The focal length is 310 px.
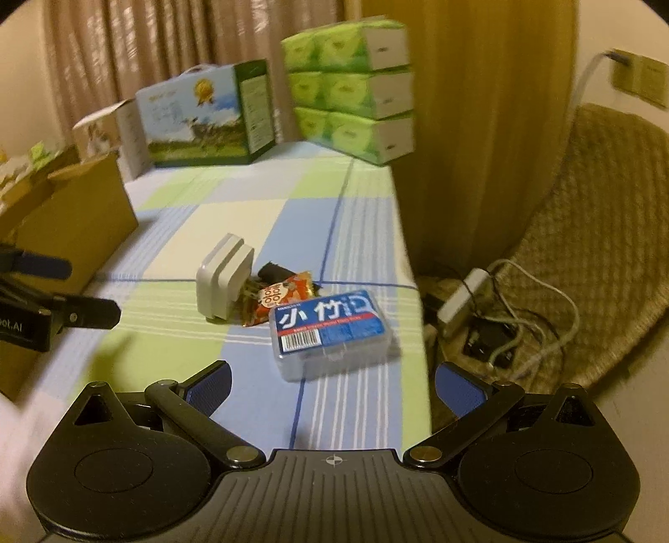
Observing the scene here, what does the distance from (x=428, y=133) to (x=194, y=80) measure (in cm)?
49.1

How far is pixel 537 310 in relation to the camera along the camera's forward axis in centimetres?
61.8

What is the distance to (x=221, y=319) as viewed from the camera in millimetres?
279

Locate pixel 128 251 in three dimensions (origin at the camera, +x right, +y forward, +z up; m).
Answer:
(-0.293, 0.379, 0.054)

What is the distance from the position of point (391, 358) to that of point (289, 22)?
4.856 ft

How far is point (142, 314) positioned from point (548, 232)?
76.2 centimetres

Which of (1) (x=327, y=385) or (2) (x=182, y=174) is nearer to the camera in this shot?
(1) (x=327, y=385)

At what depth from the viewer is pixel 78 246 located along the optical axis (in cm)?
30.6

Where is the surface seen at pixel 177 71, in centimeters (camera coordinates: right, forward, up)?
(-74.5, 110.0, 104.9)

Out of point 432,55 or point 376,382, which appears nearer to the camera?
point 376,382

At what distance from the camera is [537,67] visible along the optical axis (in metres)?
0.452

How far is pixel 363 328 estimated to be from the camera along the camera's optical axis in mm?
223

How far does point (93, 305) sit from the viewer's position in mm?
154

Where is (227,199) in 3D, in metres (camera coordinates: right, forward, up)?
(-0.165, 0.458, 0.141)

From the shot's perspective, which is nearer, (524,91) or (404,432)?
(404,432)

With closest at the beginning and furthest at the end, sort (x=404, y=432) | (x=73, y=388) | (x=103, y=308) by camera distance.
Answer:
(x=103, y=308), (x=404, y=432), (x=73, y=388)

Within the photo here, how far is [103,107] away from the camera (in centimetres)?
116.2

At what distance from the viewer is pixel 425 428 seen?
0.634 ft

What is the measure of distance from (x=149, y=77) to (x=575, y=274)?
1.907 m

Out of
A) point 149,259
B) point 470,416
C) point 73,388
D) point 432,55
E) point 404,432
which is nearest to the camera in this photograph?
point 470,416

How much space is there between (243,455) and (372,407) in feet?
0.548

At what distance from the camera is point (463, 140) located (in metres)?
0.604
